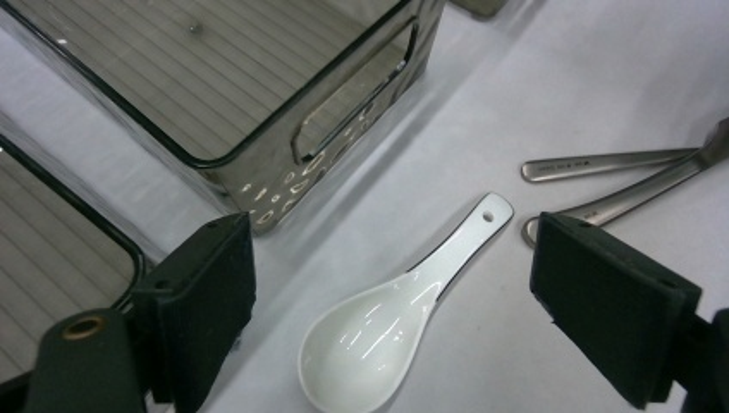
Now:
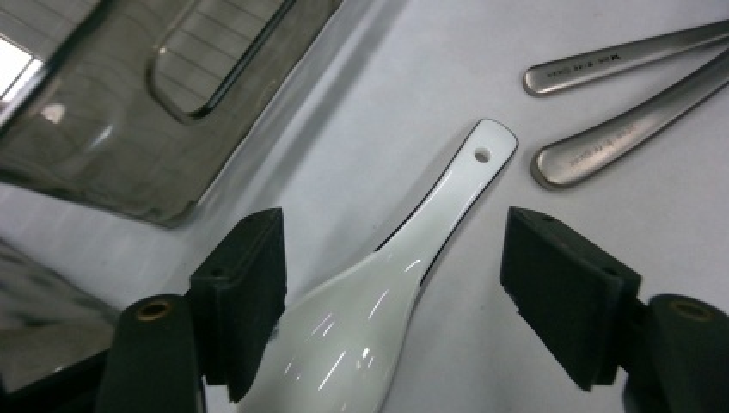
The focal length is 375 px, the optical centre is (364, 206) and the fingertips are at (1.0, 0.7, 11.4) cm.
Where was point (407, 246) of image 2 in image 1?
[430, 271]
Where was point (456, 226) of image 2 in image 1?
[464, 264]
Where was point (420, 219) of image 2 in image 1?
[441, 254]
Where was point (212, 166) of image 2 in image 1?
[296, 196]
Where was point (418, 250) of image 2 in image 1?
[438, 275]
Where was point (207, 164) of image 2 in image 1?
[294, 194]
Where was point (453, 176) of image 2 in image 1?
[466, 228]
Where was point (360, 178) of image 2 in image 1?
[398, 220]
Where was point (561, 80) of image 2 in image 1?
[548, 173]
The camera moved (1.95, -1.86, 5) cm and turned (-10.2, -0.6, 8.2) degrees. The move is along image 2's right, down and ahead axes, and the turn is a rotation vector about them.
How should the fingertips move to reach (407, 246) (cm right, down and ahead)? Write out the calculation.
Same point in image 1: (430, 271)
Lens distortion: small
Corrected for the turn = (430, 271) rotated by (10.2, 0.6, -8.2) degrees = (437, 194)
Shift in y = 194 − 246 = -52 px
Pixels from centre = 194 − 206 = -12 px
Depth = (focal length × move down − pixels from centre × move ahead) / shift = (375 × (-1.86) − (-12) × 5) / (-52) = (-697.5 − (-60)) / (-52) = -637.5 / (-52) = 12.3 cm
Right of the camera = (x − centre x) × depth / focal length = (407 − 364) × 12.3 / 375 = 1.4 cm
Down from the camera = (y − centre y) × depth / focal length = (246 − 206) × 12.3 / 375 = 1.3 cm
From the fingertips = (right, down, depth) − fingertips = (1.4, 1.3, 12.3) − (1.0, 0.7, 11.4) = (0.4, 0.6, 0.9) cm
Would closing now pinch that exact spot? maybe
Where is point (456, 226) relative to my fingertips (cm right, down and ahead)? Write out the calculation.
Same point in image 1: (464, 264)
Lens distortion: small
Corrected for the turn = (464, 264) rotated by (10.2, 0.6, -8.2) degrees = (470, 182)
Shift in y = 182 − 226 = -44 px
Pixels from centre = 182 − 206 = -24 px
Depth = (focal length × move down − pixels from centre × move ahead) / shift = (375 × (-1.86) − (-24) × 5) / (-44) = (-697.5 − (-120)) / (-44) = -577.5 / (-44) = 13.1 cm
Right of the camera = (x − centre x) × depth / focal length = (456 − 364) × 13.1 / 375 = 3.2 cm
Down from the camera = (y − centre y) × depth / focal length = (226 − 206) × 13.1 / 375 = 0.7 cm
From the fingertips = (right, down, depth) − fingertips = (3.2, 0.7, 13.1) − (1.0, 0.7, 11.4) = (2.2, 0.0, 1.7) cm
Would closing now pinch that exact spot? no
